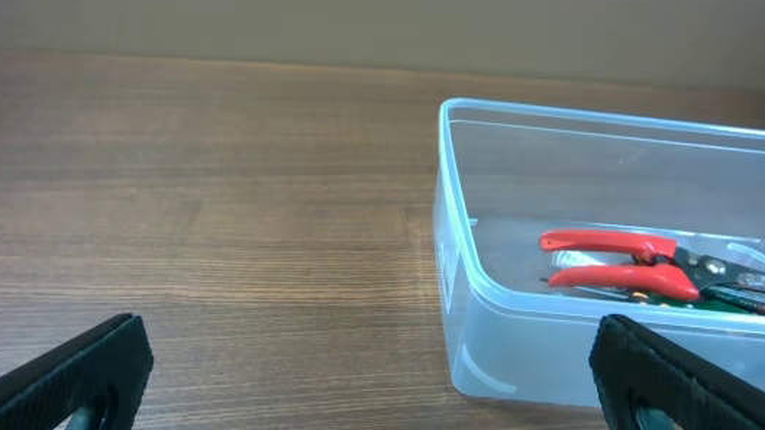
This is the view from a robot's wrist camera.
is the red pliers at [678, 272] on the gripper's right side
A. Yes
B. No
A
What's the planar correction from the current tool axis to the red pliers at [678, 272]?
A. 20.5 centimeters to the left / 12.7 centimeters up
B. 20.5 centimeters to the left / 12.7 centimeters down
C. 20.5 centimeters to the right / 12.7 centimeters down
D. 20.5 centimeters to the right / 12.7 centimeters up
C
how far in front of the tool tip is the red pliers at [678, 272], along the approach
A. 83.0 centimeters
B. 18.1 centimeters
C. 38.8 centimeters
B
